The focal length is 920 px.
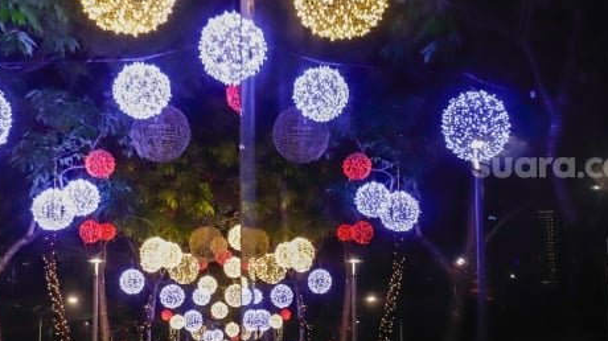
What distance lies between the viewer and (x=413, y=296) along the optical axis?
125ft

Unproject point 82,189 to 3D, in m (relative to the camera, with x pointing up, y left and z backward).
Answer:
(-0.32, 3.73, -15.37)

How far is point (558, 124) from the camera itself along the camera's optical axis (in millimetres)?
12270

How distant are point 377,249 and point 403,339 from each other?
919 centimetres

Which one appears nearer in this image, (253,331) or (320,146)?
(320,146)

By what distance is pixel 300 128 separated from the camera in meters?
13.9

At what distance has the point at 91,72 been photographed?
675 inches

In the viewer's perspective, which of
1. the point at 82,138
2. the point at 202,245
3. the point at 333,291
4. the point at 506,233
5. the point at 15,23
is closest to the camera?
the point at 15,23

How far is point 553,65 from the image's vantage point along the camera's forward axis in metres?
13.3

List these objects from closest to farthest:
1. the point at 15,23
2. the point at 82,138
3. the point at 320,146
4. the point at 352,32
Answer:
the point at 352,32, the point at 15,23, the point at 320,146, the point at 82,138

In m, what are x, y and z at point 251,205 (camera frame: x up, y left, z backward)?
(-0.73, 1.08, -19.10)

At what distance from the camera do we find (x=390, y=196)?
16.1 meters

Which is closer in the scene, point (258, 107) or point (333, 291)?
point (258, 107)

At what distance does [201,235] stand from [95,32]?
7.89 metres

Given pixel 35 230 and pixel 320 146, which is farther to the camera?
pixel 35 230

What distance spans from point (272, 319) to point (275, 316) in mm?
821

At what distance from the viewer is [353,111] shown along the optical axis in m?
17.6

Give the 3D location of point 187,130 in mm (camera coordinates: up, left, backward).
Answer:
(606, 1756, -13773)

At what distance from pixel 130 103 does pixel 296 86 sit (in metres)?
2.23

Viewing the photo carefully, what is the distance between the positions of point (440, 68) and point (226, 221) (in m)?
11.1

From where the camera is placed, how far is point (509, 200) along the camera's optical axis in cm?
2112

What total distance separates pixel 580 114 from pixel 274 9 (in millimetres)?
5477

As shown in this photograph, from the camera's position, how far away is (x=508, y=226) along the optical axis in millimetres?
27965
